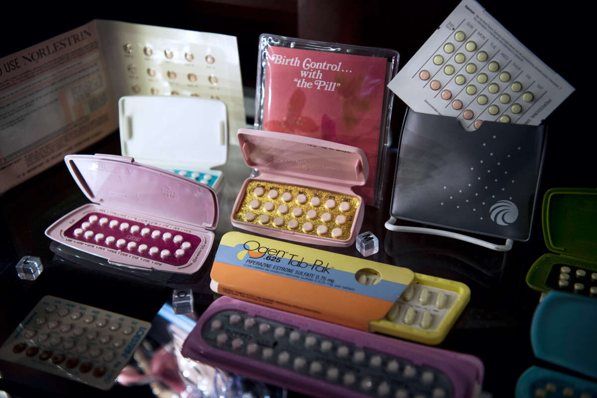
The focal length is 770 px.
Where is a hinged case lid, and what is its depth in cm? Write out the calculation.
Position in the image: (143, 190)
Edge pixels: (64, 161), (217, 212)
Size in the image = sqrt((217 - 64)**2 + (212 - 161)**2) = 161 px
Actual size ~ 10.3 cm
Distance from the camera = focal length * actual size / size in the image = 770 * 10.3 / 161 = 49.3 cm
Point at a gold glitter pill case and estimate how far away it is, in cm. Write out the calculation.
Position in the image: (301, 188)
Edge pixels: (245, 161), (363, 207)
Size in the image = sqrt((363 - 245)**2 + (207 - 161)**2) = 127 px
Actual size ~ 8.2 cm
Distance from the camera = focal length * actual size / size in the image = 770 * 8.2 / 127 = 49.7 cm
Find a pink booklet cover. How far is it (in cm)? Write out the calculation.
Position in the image: (327, 99)
Edge pixels: (266, 59), (378, 135)
Size in the image = sqrt((378 - 266)**2 + (135 - 59)**2) = 135 px
Actual size ~ 8.8 cm
Distance from the camera = focal length * actual size / size in the image = 770 * 8.8 / 135 = 50.2 cm
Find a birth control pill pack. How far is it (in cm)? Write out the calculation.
Position in the image: (138, 215)
Edge pixels: (70, 212), (212, 234)
Size in the image = sqrt((212 - 70)**2 + (234 - 212)**2) = 144 px
Actual size ~ 9.2 cm
Distance from the camera = focal length * actual size / size in the image = 770 * 9.2 / 144 = 49.2 cm
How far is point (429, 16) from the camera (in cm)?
48.4
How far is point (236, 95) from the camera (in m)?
0.553
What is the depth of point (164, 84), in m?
0.565
